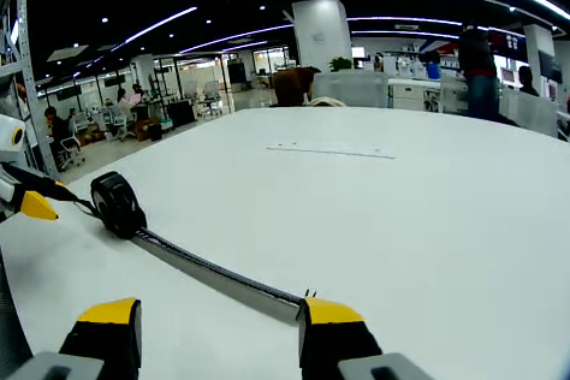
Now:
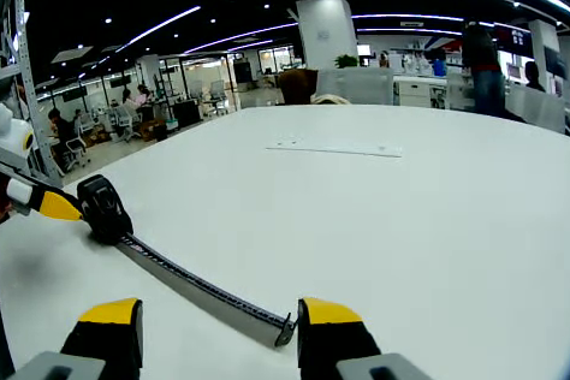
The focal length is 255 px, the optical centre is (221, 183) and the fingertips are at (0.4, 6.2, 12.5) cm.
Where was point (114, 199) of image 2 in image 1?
[130, 194]
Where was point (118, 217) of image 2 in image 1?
[133, 212]
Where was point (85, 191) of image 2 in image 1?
[101, 188]
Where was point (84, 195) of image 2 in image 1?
[100, 191]
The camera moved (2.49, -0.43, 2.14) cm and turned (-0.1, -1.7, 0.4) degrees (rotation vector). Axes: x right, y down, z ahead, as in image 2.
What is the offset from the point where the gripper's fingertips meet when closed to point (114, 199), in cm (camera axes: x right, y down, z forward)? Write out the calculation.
In image 1: (130, 194)
Lens distortion: small
Without the rotation = (130, 194) rotated by (0.1, 1.7, -0.4) degrees = (139, 194)
Disparity in x = 139 − 114 = 25 px
Pixels from centre = 139 − 221 = -82 px
Depth = (focal length × move right − pixels from centre × move ahead) ÷ disparity = (255 × 2.49 − (-82) × 2.14) ÷ 25 = (634.95 − (-175.48)) ÷ 25 = 810.43 ÷ 25 = 32.4 cm
Right of the camera ≈ -14.5 cm
Down from the camera ≈ 2.1 cm
From the fingertips = (right, down, depth) − fingertips = (-14.5, 2.1, 32.4) − (0.4, 6.2, 12.5) = (-14.9, -4.1, 19.9) cm
Would the fingertips close on that exact spot? no
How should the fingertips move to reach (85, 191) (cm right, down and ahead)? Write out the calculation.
In image 1: (101, 188)
Lens distortion: too large to triangulate
Depth ≈ 30.3 cm
Right of the camera ≈ -17.9 cm
Down from the camera ≈ 1.1 cm
From the fingertips = (right, down, depth) − fingertips = (-17.9, 1.1, 30.3) − (0.4, 6.2, 12.5) = (-18.3, -5.1, 17.8) cm
Would the fingertips close on that exact spot? no
